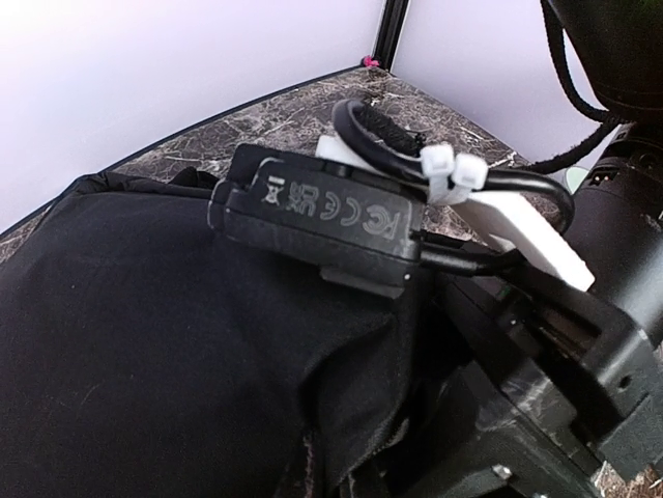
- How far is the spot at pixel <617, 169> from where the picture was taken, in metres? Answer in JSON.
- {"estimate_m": 0.084}
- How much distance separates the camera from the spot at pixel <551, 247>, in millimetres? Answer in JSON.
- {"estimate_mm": 72}
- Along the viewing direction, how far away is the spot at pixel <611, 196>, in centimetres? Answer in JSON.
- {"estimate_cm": 8.1}
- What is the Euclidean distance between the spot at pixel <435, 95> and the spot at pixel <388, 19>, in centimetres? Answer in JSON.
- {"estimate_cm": 17.3}
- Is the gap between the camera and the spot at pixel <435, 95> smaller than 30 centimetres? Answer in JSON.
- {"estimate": false}
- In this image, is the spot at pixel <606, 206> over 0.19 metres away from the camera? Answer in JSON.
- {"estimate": false}
